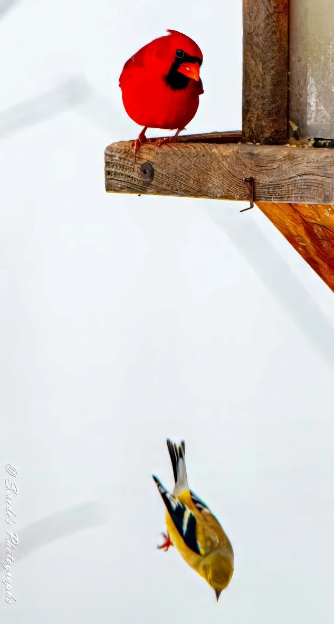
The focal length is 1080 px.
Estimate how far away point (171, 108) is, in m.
1.053
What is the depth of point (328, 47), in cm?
101.2
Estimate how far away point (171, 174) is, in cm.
99.7
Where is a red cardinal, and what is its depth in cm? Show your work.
Position in the image: (163, 85)
Endpoints: (135, 153), (179, 32)
Span in pixels = sqrt((179 - 135)^2 + (153 - 32)^2) = 129 px
Actual span: about 12.5 cm
Depth = focal length * actual span / span in pixels = 1080 * 12.5 / 129 = 104.7 cm
